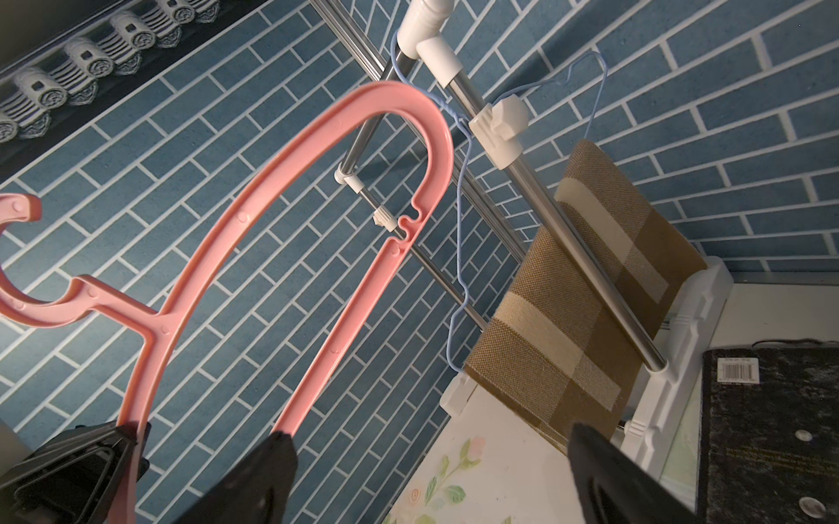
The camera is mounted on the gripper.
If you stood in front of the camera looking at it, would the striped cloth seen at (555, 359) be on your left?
yes

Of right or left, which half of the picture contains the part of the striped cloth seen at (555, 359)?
right

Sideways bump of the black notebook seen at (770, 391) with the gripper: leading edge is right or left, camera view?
right

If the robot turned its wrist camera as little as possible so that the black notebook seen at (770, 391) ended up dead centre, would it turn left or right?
right

